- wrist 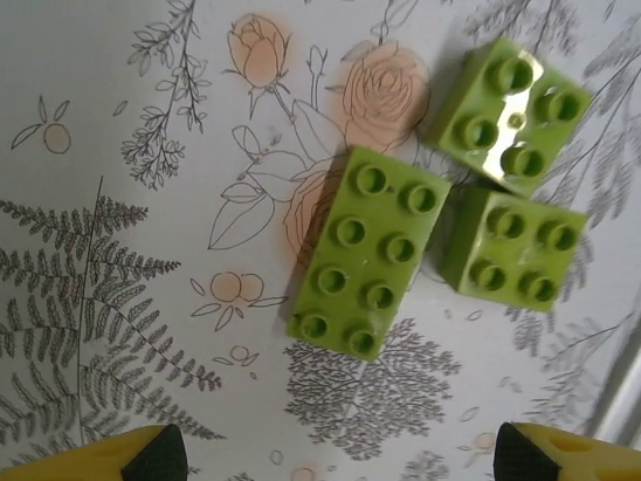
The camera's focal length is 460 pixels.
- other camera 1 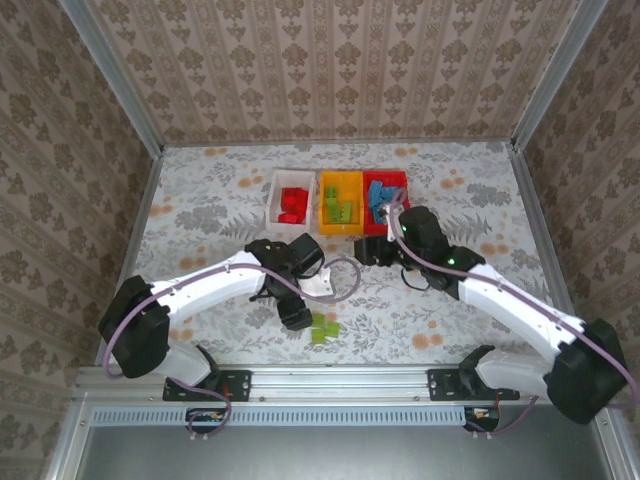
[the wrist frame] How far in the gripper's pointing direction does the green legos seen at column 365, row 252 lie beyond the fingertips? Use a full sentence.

Along where the gripper points, the separation between its tips and the green legos seen at column 365, row 252 is 0.060 metres.

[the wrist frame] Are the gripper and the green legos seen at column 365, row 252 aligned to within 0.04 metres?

Yep

